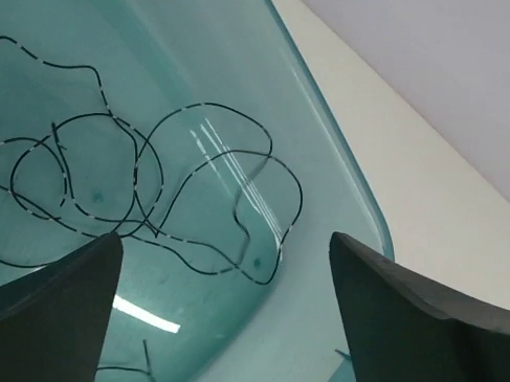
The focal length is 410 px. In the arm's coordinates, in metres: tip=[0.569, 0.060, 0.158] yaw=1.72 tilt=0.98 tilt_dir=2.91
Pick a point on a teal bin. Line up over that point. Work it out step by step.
Teal bin: pixel (92, 86)
Where the gripper would land: (112, 219)
Gap right in the picture ≈ -0.014 m
Gap up in the picture ≈ 0.084 m
Picture right, in the arm's axes = (cos(yaw), sin(yaw)) = (cos(1.72), sin(1.72)) = (-0.149, 0.989)
Picture up, in the arm's axes = (-sin(yaw), cos(yaw)) = (-0.989, -0.149)
Move = gap right × picture right + gap up × picture up = -0.014 × (-0.149, 0.989) + 0.084 × (-0.989, -0.149) = (-0.081, -0.026) m
New position = tip + move = (0.569, 0.060) + (-0.081, -0.026) = (0.488, 0.034) m
Length of the move = √((-0.081)² + (-0.026)²) = 0.085 m
Already lined up (within 0.02 m)? 0.085 ≥ 0.02, so no
